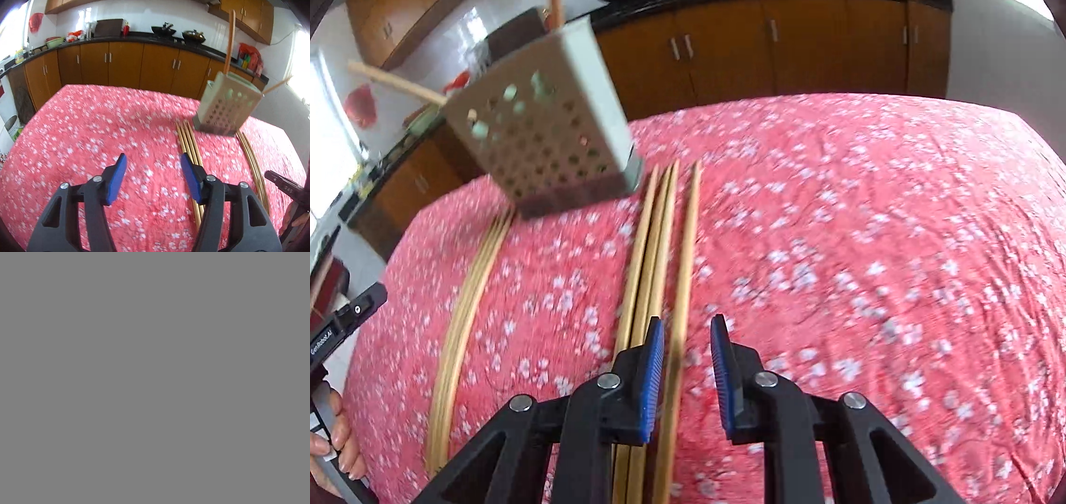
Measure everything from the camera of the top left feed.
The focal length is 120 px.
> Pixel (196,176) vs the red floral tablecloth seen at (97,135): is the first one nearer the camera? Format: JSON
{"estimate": true}
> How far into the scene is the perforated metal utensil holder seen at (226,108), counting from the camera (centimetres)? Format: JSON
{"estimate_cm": 21.7}
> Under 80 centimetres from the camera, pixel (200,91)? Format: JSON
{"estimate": false}
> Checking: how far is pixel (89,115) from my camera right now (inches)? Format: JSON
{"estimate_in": 9.6}
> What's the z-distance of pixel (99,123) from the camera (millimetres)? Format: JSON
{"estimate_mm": 233}
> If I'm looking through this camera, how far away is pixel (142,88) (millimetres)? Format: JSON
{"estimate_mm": 1381}
